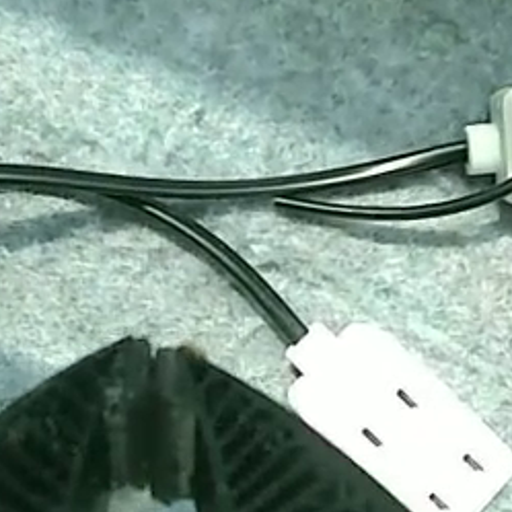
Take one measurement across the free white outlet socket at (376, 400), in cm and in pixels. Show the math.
Real size ≈ 5.9 cm
Edges: (305, 338), (491, 501)
Apparent size = √((491 - 305)² + (501 - 338)²) = 247 px
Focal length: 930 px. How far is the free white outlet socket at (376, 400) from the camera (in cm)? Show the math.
Distance = focal length · real size / apparent size = 930 · 5.9 / 247 = 22.2 cm
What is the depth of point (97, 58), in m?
0.206
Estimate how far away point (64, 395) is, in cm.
11.1
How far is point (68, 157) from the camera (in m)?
0.210
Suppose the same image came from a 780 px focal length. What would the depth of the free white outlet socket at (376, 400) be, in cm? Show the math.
Distance = focal length · real size / apparent size = 780 · 5.9 / 247 = 18.6 cm
